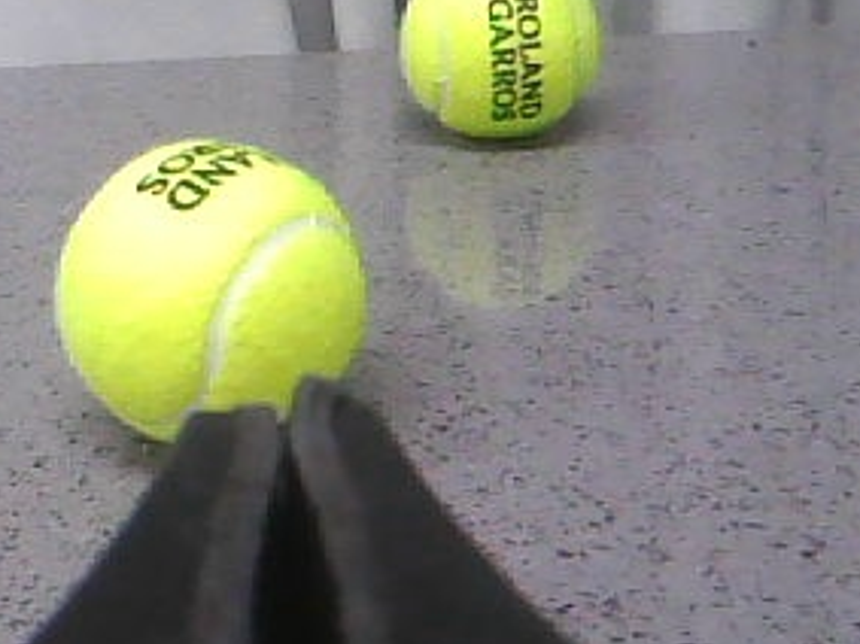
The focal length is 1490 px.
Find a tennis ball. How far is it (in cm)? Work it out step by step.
Position in the image: (211, 271)
Endpoints: (55, 317), (357, 247)
Size in pixels = √((357 - 55)² + (317 - 247)²) = 310 px
True size ≈ 6.7 cm
Distance = focal length · true size / size in pixels = 1490 · 6.7 / 310 = 32.2 cm
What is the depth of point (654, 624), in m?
0.265
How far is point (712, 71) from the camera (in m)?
0.589
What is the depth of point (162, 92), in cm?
61.3
